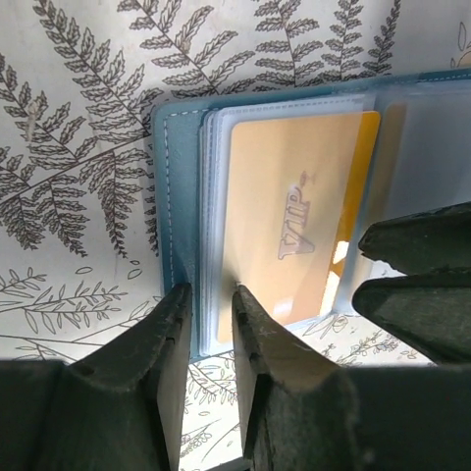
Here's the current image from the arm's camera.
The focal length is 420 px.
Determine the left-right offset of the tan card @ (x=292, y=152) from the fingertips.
Right: 0.026 metres
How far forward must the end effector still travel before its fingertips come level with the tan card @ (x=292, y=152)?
~0.025 metres
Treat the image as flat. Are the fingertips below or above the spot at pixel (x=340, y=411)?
Above
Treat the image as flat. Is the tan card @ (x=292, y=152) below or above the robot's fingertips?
Above
